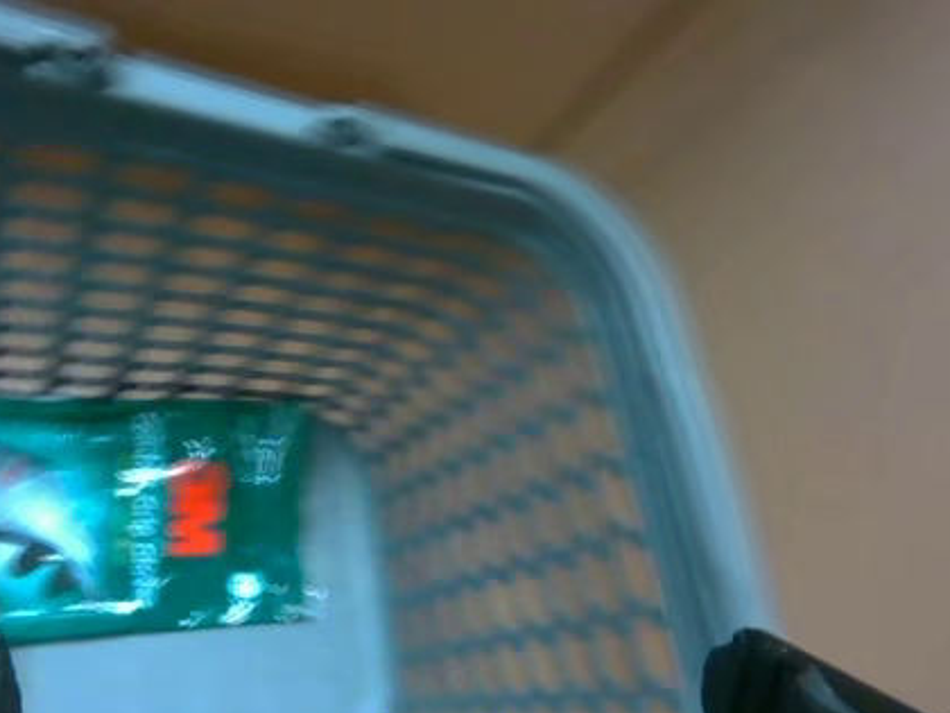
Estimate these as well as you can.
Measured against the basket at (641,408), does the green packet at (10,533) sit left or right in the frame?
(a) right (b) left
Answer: b
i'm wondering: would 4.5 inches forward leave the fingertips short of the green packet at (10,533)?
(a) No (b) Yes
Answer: b
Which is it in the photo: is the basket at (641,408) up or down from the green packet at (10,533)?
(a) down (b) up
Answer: b
